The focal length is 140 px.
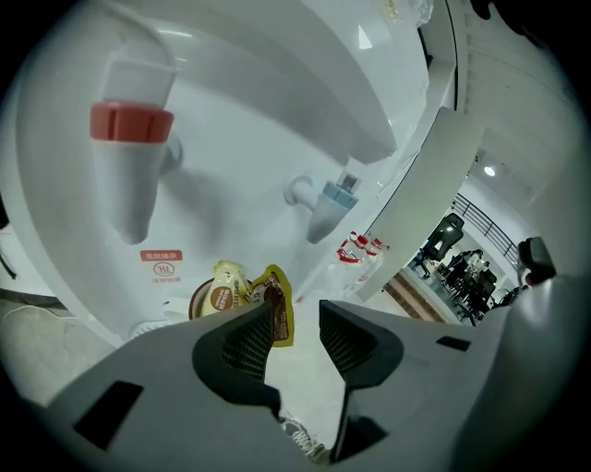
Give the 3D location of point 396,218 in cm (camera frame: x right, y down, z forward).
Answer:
(84.5, -13.4, 101.1)

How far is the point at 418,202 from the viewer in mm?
882

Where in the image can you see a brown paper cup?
[198,302]

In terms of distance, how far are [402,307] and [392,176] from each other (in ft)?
5.114

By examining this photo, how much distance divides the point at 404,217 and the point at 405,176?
0.353m

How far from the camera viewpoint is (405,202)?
0.956m

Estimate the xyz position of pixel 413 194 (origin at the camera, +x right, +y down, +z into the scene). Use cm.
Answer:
(95.9, -33.5, 91.0)

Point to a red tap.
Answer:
(132,123)

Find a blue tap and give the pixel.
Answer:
(337, 195)

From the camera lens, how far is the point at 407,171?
36.62 inches

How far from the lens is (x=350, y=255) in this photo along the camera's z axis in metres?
0.559

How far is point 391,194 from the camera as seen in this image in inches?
40.94

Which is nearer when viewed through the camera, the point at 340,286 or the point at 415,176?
the point at 340,286

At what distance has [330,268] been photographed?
55.3 centimetres

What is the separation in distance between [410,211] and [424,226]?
0.163 metres

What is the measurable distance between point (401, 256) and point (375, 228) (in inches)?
13.04

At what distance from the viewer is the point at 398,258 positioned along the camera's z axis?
986 mm

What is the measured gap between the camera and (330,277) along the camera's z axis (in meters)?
0.567
